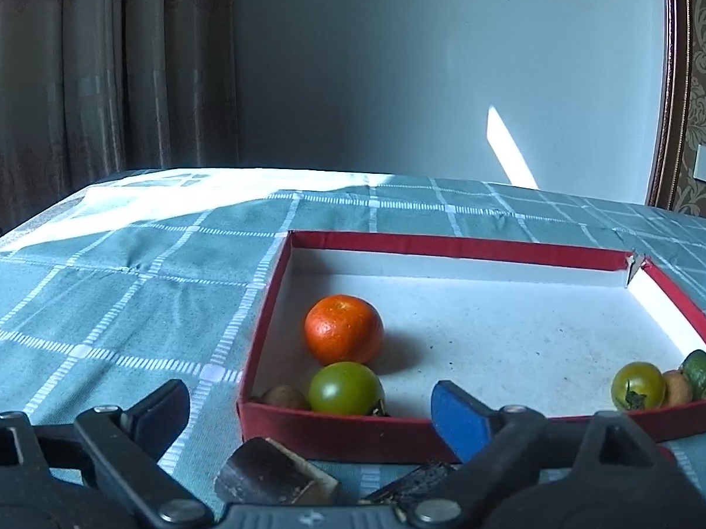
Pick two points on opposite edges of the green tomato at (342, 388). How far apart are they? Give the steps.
Physical span ≈ 3.2 cm
Edges: (309, 388), (382, 388)
Span in pixels = 382 − 309 = 73 px
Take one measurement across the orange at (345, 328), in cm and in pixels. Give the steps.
Physical span ≈ 4.2 cm
Edges: (304, 331), (382, 327)
Span in pixels = √((382 − 304)² + (331 − 327)²) = 78 px
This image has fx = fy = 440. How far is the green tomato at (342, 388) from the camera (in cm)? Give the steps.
Distance = focal length × physical span ÷ span in pixels = 440 × 3.2 ÷ 73 = 19.3 cm
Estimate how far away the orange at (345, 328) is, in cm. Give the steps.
Distance = focal length × physical span ÷ span in pixels = 440 × 4.2 ÷ 78 = 23.7 cm
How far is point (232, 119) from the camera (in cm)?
127.3
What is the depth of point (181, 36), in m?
1.014
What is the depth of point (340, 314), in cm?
22.9
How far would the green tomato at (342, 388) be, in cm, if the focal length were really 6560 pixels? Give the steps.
Distance = focal length × physical span ÷ span in pixels = 6560 × 3.2 ÷ 73 = 287.6 cm
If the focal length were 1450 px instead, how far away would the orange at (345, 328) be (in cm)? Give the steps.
Distance = focal length × physical span ÷ span in pixels = 1450 × 4.2 ÷ 78 = 78.1 cm
